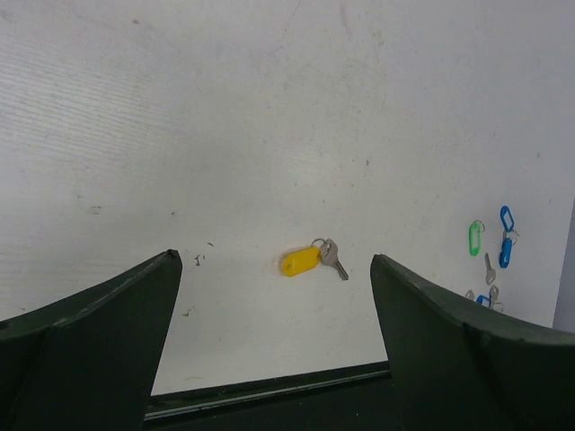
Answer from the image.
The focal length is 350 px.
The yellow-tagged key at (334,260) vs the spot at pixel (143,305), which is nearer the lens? the spot at pixel (143,305)
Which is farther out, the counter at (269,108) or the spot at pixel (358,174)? the spot at pixel (358,174)
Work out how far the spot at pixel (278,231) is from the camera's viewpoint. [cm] 31.7 cm
